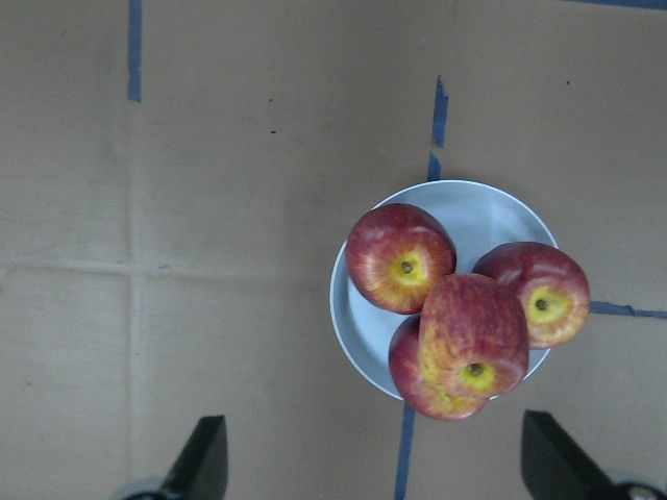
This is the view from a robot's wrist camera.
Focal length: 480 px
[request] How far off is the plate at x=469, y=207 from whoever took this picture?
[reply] 15 in
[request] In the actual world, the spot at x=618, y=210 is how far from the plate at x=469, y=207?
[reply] 5 in
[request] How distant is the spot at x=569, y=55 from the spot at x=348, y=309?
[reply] 10 in
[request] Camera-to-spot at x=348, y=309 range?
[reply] 15 in
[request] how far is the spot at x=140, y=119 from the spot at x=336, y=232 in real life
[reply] 7 in
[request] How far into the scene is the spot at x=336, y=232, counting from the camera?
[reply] 15 in
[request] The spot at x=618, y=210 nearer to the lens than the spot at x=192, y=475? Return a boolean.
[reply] false
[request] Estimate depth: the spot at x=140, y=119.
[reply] 15 in
